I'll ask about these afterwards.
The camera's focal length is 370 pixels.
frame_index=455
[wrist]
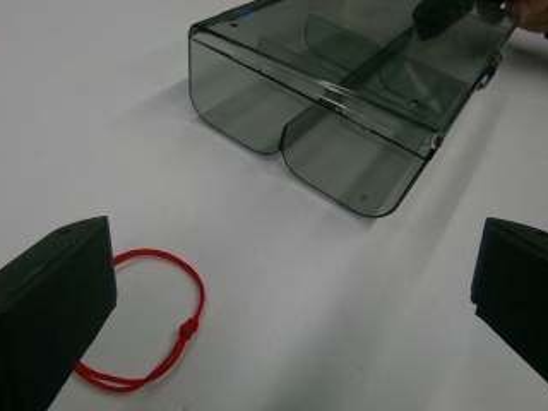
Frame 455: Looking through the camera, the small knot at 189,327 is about 129 mm away.
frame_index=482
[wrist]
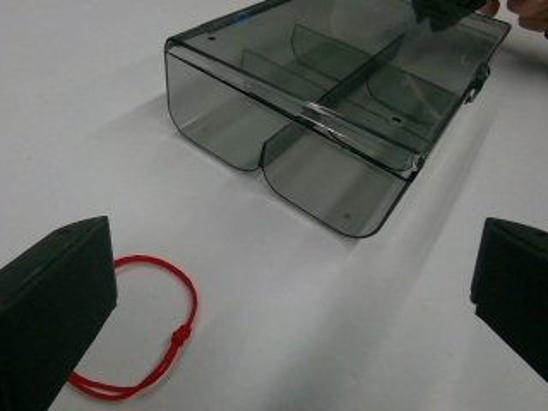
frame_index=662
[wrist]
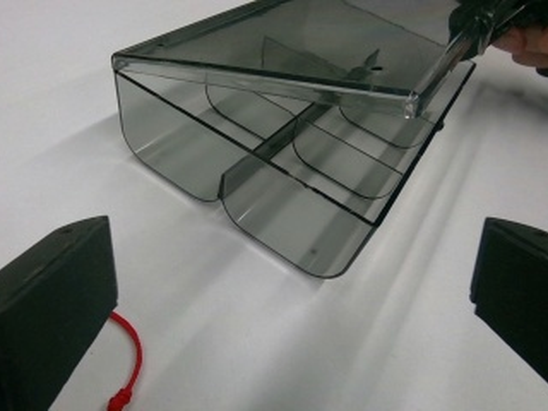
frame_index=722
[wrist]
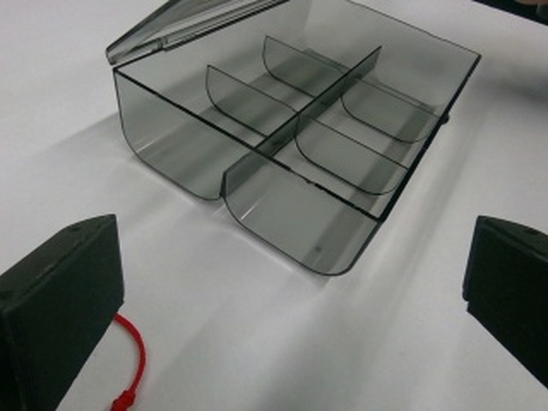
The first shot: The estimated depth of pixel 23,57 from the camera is 218 mm.
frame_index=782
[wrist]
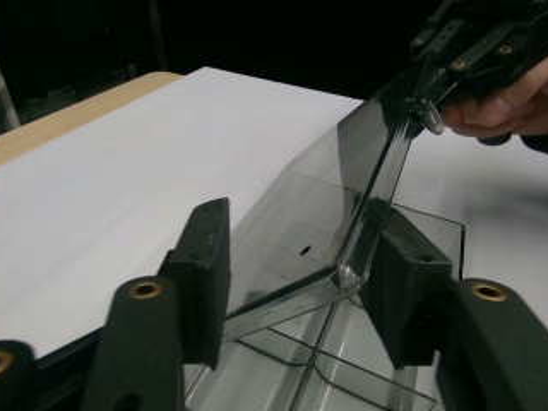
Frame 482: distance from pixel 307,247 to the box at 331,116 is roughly 59 mm
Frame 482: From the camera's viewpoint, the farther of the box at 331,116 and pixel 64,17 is pixel 64,17.
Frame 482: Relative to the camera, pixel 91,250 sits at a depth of 79 mm.
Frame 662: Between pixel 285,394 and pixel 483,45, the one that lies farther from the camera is pixel 483,45.
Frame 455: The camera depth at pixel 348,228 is 176 mm.
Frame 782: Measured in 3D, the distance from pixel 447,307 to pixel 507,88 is 188 mm.
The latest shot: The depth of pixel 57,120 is 474 mm.
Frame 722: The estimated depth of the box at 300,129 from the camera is 195 mm.
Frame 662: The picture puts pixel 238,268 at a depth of 157 mm.
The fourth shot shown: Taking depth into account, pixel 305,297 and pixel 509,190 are 156 mm apart.
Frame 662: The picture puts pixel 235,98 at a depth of 230 mm.
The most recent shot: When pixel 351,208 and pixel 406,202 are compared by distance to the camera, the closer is pixel 351,208.
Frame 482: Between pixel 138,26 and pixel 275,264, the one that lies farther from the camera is pixel 138,26.
